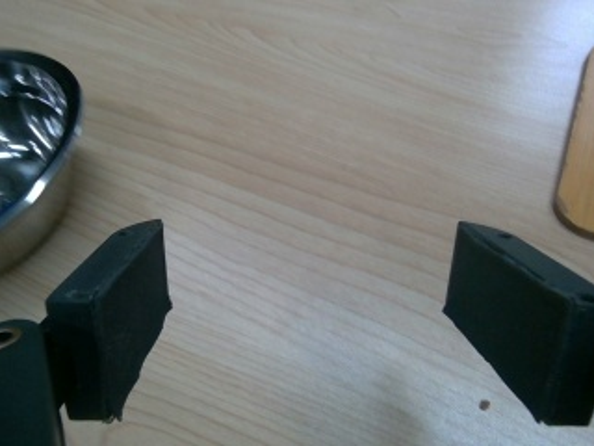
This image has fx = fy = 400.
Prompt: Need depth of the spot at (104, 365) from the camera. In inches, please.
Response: 2.5

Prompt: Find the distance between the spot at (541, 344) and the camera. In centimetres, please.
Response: 7.3

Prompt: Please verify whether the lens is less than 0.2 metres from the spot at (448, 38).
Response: No.

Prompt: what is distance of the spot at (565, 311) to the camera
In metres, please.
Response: 0.068

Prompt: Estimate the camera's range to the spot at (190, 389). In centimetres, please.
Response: 13.9

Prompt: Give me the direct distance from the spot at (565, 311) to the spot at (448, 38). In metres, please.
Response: 0.233

